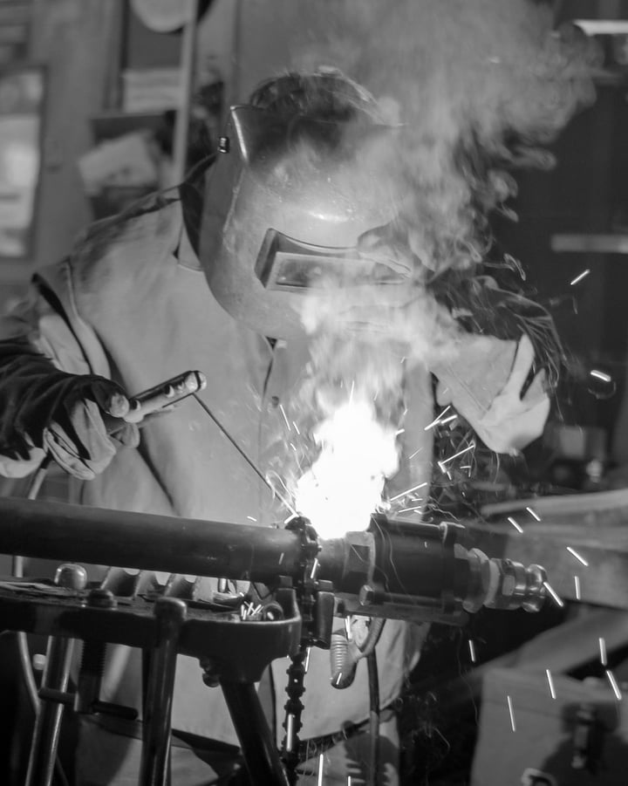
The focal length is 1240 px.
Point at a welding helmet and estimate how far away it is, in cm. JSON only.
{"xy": [299, 201], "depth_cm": 132.7}
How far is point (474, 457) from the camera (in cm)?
149.6
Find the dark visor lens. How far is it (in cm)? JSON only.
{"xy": [316, 264], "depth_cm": 134.4}
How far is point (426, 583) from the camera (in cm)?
114.1
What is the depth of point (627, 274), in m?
1.541
